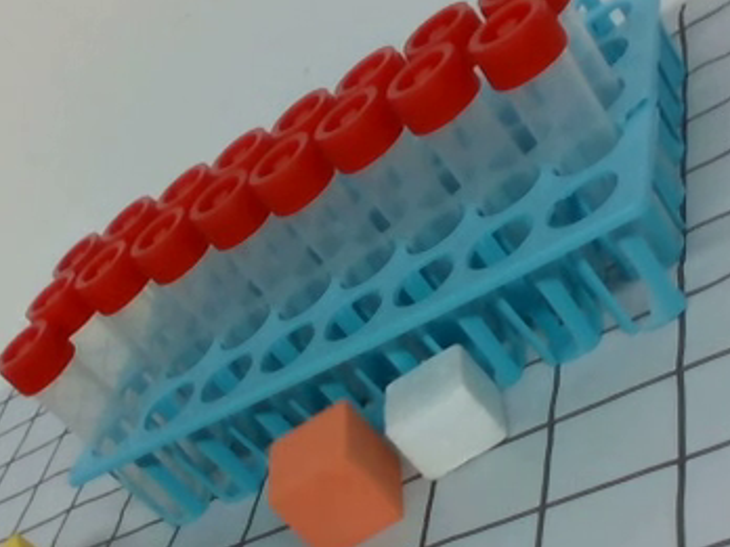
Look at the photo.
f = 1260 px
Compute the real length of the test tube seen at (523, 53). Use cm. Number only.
5.7
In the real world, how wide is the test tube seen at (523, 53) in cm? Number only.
2.3
